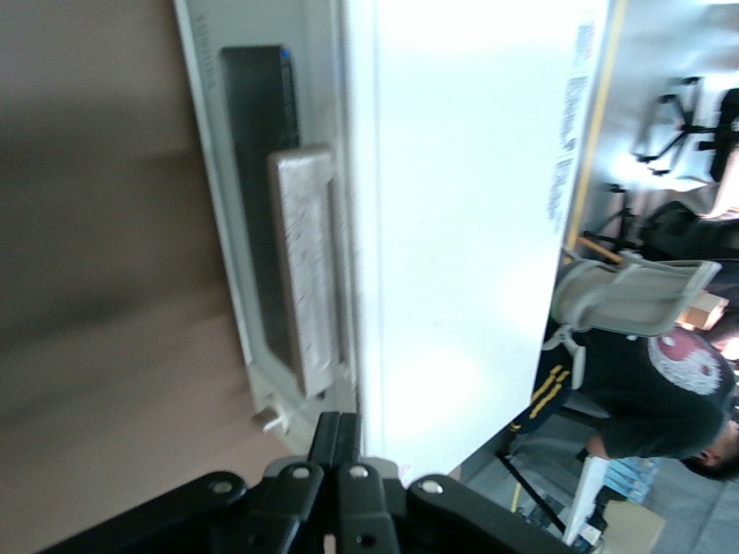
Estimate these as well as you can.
Prompt: Please determine how far apart the spot at x=110, y=362 and the spot at x=50, y=339 are. [centimeters] Format: JSON
Response: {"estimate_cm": 4.8}

Prompt: Would you say the spot at x=258, y=107 is behind the spot at x=156, y=315, depth-wise, from the camera's view? Format: JSON
Response: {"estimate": false}

Prompt: Can you tell if the spot at x=216, y=405 is closer to the camera than the spot at x=110, y=362? Format: JSON
Response: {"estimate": false}

Prompt: Which lies at the greater depth: the spot at x=649, y=275 or the spot at x=91, y=271? Format: JSON
Response: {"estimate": "spot at x=649, y=275"}

Prompt: Give me the range from the camera to the spot at x=50, y=339. [centimeters] Format: JSON
Response: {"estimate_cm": 32.3}

Prompt: What's the 3D distance the spot at x=91, y=271 to the spot at x=156, y=315? [centimeters] Format: JSON
Response: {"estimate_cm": 6.3}

